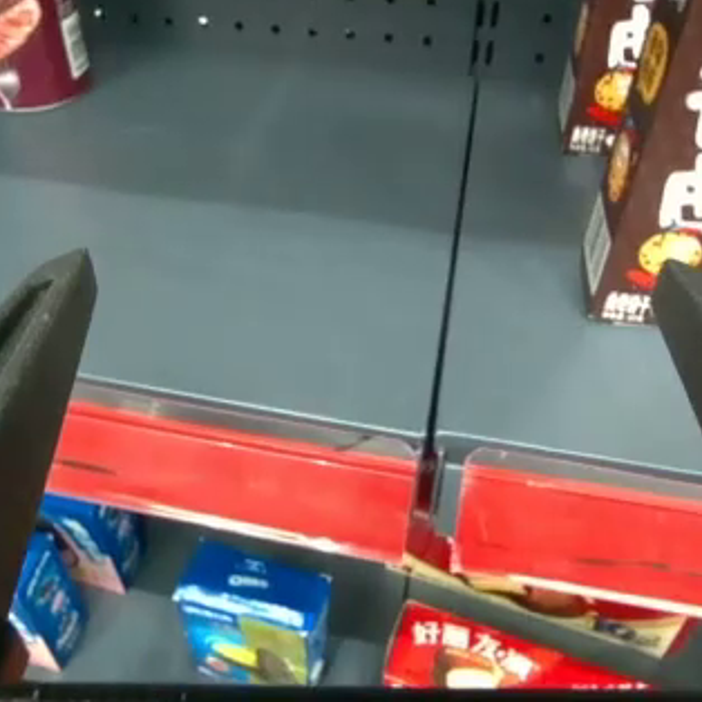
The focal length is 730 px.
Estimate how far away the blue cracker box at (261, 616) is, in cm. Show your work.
Physical span ≈ 10.0 cm
Endpoints: (180, 605), (326, 626)
Apparent span = √((326 − 180)² + (626 − 605)²) = 148 px
Distance from the camera = focal length × physical span / apparent span = 730 × 10.0 / 148 = 49.3 cm
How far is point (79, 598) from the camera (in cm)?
58.1
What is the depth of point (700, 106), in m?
0.23
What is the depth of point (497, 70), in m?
0.46
